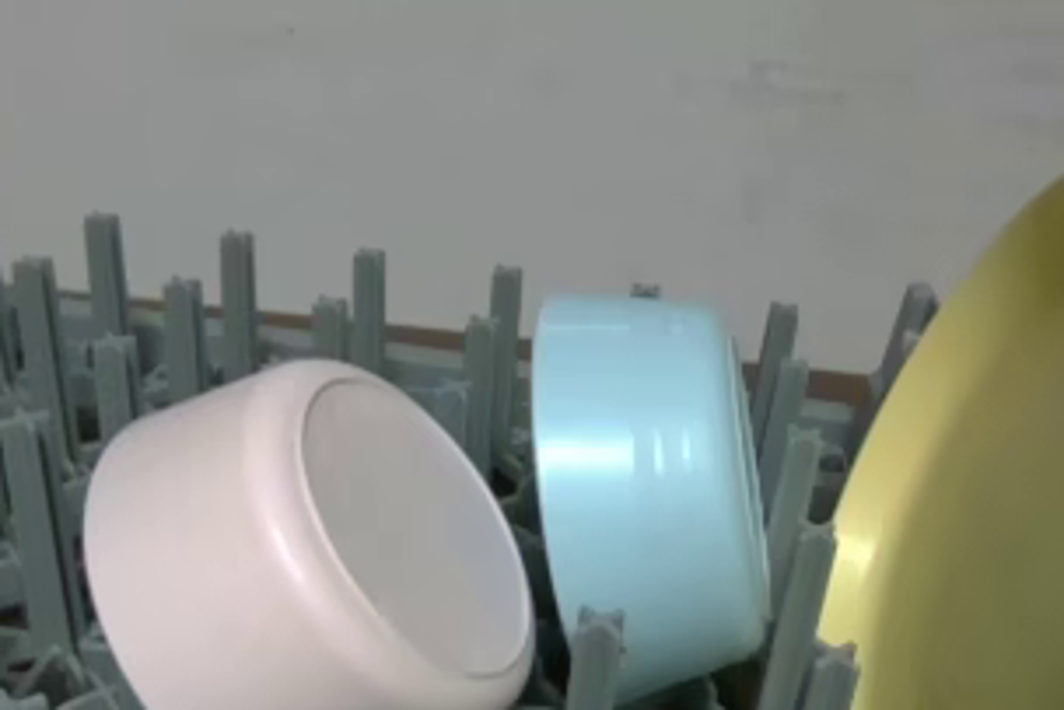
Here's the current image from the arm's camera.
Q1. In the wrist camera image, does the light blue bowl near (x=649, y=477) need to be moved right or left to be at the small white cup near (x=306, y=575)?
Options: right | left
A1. left

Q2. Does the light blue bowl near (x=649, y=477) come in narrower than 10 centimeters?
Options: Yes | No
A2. Yes

